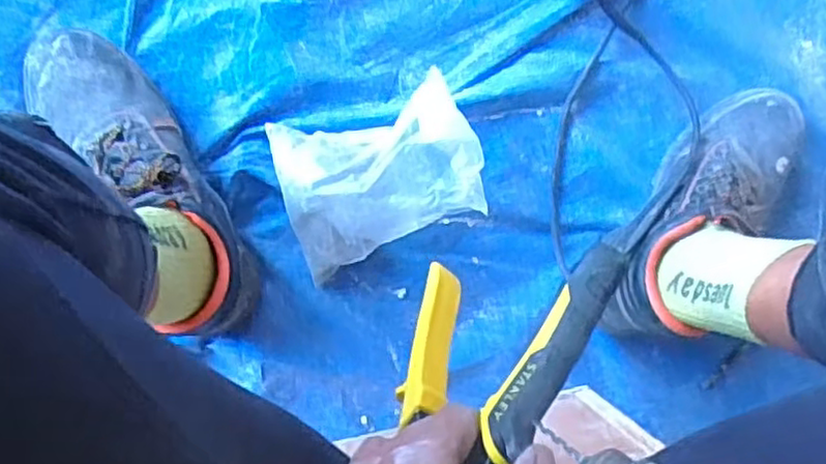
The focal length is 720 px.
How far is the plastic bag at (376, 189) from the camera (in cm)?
61.8
